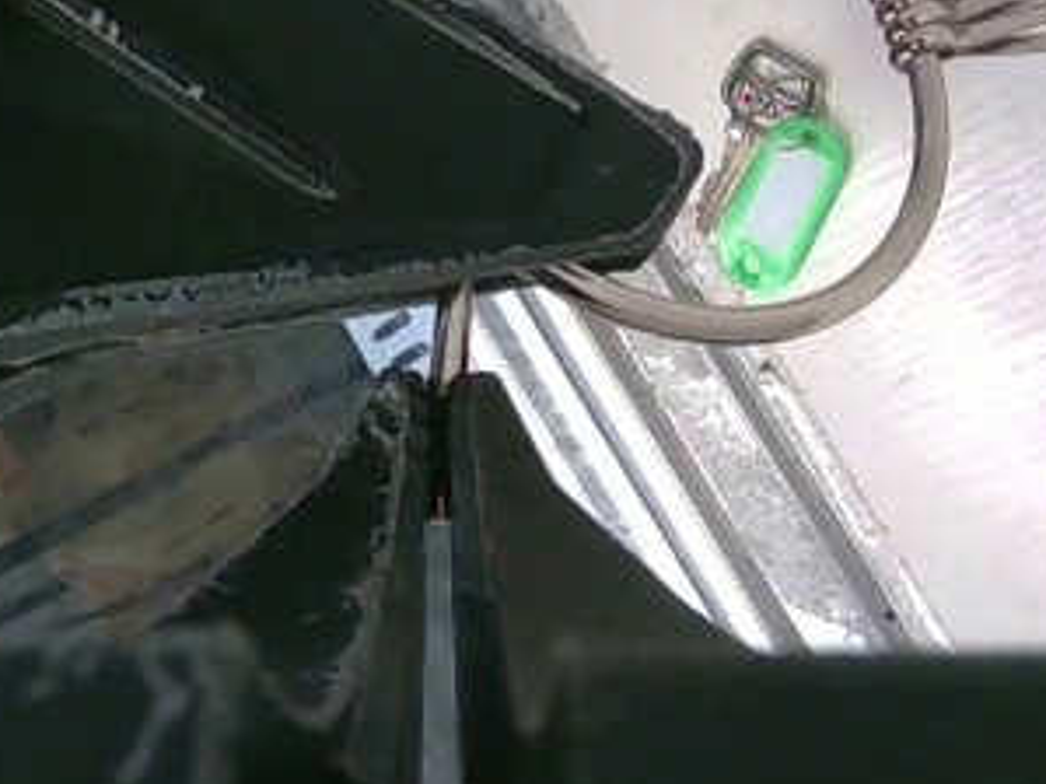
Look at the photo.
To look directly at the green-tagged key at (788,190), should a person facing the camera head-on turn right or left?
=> Left.
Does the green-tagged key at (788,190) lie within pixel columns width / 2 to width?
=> Yes.
